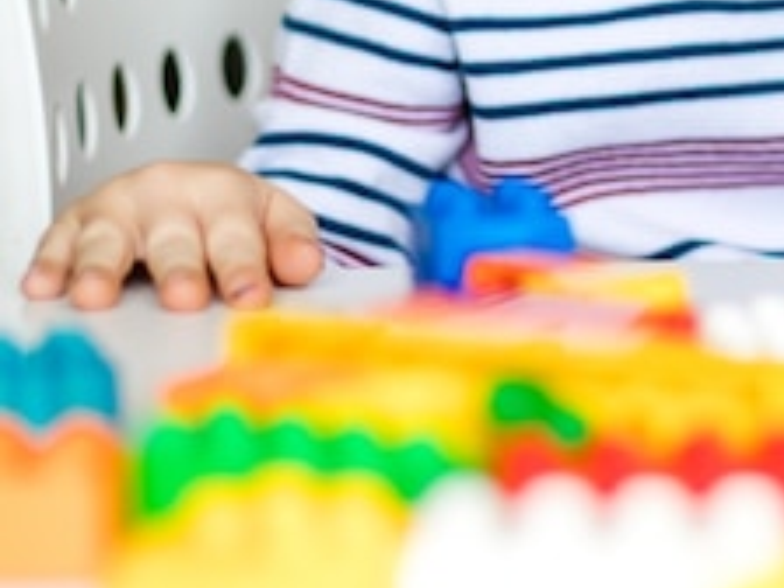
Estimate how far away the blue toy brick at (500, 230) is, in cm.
143.2
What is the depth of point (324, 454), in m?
1.196
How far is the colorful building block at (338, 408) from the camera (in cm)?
122.8
